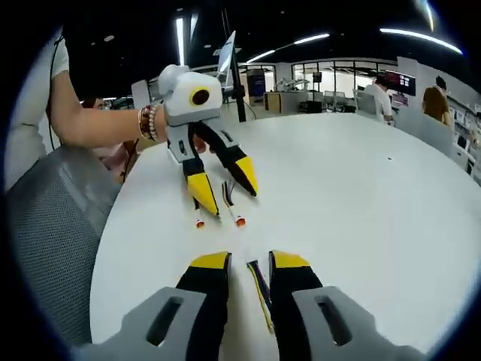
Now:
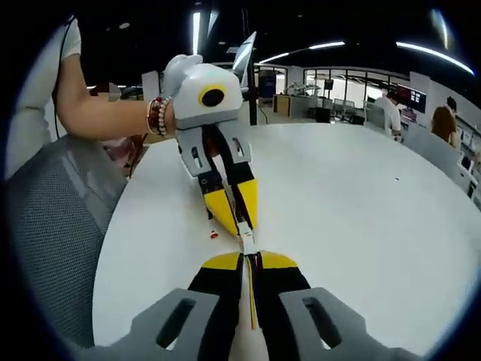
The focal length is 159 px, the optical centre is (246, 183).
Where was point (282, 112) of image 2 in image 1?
[273, 109]
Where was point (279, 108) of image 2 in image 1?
[271, 105]
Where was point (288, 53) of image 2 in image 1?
[274, 50]
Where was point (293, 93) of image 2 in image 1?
[283, 89]
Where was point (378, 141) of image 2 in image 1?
[370, 126]
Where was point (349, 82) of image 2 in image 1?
[337, 73]
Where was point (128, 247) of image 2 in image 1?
[124, 247]
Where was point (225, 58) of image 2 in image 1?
[212, 60]
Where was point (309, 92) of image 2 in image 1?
[298, 86]
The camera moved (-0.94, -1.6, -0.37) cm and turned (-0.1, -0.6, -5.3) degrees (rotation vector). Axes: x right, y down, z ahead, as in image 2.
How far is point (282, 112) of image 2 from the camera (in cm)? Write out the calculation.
Same point in image 1: (273, 109)
Lens distortion: too large to triangulate
Depth ≈ 483.6 cm
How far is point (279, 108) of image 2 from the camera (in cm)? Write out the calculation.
Same point in image 1: (271, 105)
Lens distortion: too large to triangulate
Depth ≈ 485.2 cm
